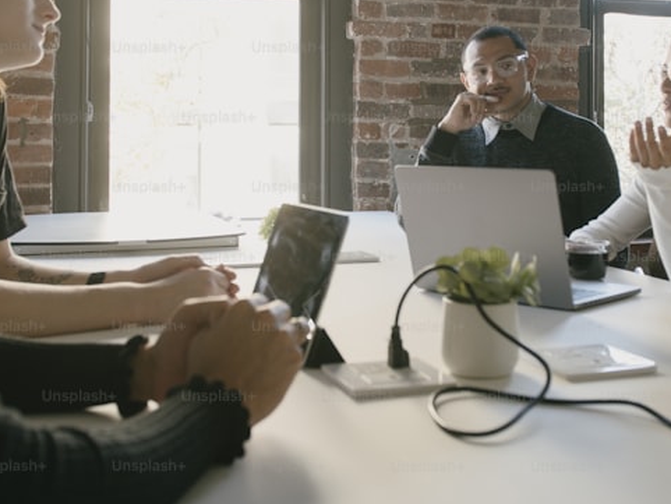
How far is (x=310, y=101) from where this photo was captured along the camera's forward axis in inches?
152

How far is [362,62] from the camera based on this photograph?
3746 millimetres

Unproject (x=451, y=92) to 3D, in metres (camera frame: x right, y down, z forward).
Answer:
(0.49, -0.67, 3.81)

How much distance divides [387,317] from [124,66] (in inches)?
95.5

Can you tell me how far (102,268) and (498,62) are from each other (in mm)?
1669

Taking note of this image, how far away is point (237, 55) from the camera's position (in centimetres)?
380

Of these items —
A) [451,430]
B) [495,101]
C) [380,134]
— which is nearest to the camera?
[451,430]

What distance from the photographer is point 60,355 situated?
1.11 metres

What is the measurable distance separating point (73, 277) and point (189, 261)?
32cm

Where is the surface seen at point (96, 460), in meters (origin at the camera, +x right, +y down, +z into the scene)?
(-0.19, 0.17, 0.74)

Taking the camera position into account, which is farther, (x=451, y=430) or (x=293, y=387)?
(x=293, y=387)

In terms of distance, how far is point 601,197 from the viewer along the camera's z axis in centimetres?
311

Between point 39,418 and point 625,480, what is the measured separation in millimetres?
658

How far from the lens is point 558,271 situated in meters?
1.67

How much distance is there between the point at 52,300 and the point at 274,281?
423 mm

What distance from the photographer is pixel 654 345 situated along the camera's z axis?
1.41 m

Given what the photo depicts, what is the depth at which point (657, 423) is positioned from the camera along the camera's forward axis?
103 centimetres

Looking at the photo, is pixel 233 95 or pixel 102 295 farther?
pixel 233 95

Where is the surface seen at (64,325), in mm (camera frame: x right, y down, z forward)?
(-447, 121, 1522)

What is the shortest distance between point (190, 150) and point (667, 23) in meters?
2.28

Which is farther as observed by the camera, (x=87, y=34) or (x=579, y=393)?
(x=87, y=34)

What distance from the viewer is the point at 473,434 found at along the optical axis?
3.25 feet

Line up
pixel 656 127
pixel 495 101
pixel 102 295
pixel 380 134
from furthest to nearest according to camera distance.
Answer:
1. pixel 380 134
2. pixel 495 101
3. pixel 656 127
4. pixel 102 295
